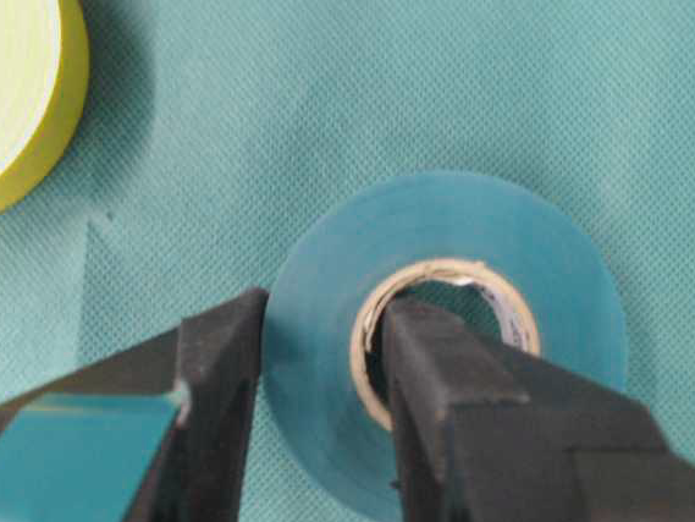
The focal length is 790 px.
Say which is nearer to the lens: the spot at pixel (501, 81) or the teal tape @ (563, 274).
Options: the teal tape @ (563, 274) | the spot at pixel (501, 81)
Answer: the teal tape @ (563, 274)
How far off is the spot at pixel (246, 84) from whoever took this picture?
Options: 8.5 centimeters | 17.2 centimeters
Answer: 17.2 centimeters
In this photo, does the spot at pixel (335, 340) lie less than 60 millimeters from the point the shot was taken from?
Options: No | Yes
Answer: No
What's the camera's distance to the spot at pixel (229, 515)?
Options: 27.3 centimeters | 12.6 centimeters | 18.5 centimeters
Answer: 12.6 centimeters
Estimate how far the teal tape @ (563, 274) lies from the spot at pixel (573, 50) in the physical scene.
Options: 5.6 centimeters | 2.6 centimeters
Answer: 5.6 centimeters
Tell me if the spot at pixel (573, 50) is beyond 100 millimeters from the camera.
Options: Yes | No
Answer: Yes
